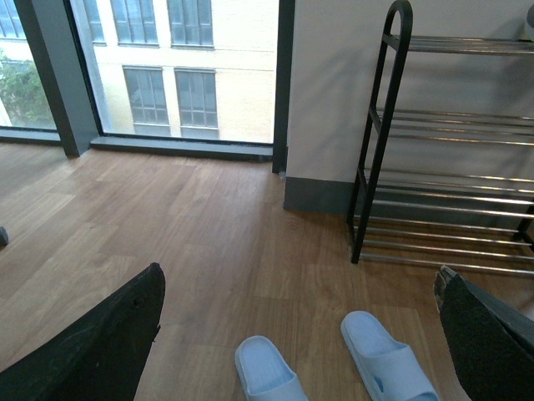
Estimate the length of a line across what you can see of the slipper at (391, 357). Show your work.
Physical size ≈ 9.4 cm
Edge pixels: (361, 375), (410, 347)
Size in pixels = √((410 - 361)² + (375 - 347)²) = 56 px
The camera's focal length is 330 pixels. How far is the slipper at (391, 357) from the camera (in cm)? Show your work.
Distance from the camera = focal length · physical size / size in pixels = 330 · 9.4 / 56 = 55.4 cm
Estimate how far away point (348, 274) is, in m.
0.813
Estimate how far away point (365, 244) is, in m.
0.913
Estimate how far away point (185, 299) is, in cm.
75.0
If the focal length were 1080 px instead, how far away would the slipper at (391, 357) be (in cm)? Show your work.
Distance from the camera = focal length · physical size / size in pixels = 1080 · 9.4 / 56 = 181.3 cm
